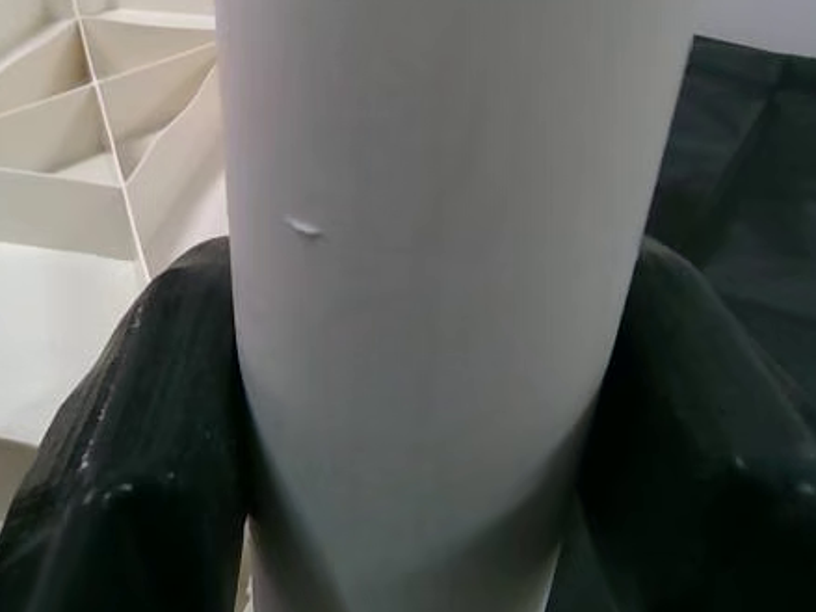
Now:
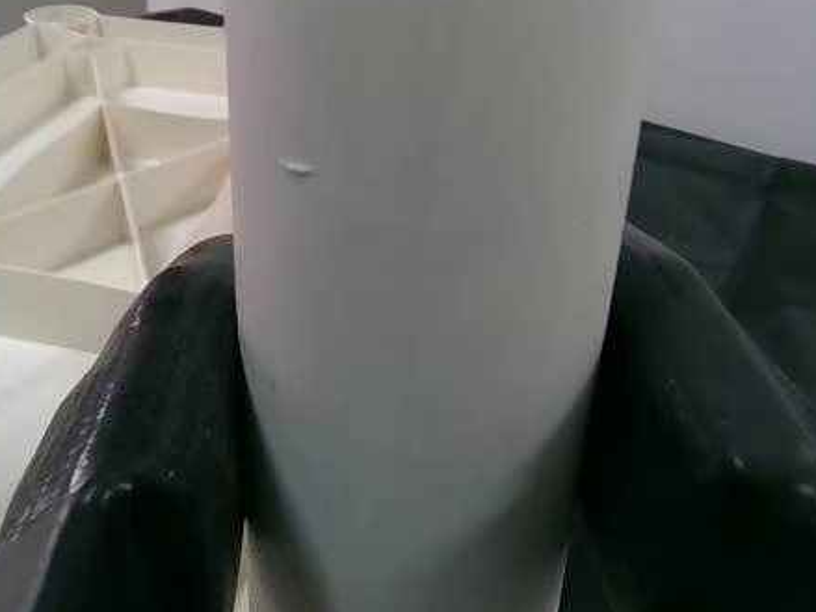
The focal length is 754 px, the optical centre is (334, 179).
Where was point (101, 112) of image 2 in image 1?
[77, 26]
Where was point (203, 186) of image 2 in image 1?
[180, 97]
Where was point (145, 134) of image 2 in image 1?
[122, 45]
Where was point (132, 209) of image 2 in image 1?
[109, 117]
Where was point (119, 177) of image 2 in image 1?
[95, 84]
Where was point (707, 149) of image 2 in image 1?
[706, 51]
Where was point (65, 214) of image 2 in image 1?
[43, 120]
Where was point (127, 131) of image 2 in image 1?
[103, 42]
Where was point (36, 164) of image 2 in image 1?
[13, 76]
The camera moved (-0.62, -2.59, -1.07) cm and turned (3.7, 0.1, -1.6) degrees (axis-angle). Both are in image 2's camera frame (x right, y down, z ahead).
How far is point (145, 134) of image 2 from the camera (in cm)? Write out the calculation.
Same point in image 1: (122, 45)
Lens distortion: small
Corrected for the turn = (122, 45) rotated by (-3.7, -0.1, 1.6) degrees = (126, 89)
Disparity in y = 89 - 134 = -45 px
Pixels from centre = 89 - 179 = -90 px
Depth = (focal length × move down - pixels from centre × move ahead) / disparity = (754 × (-2.59) - (-90) × (-1.07)) / (-45) = (-1952.86 - 96.3) / (-45) = -2049.16 / (-45) = 45.5 cm
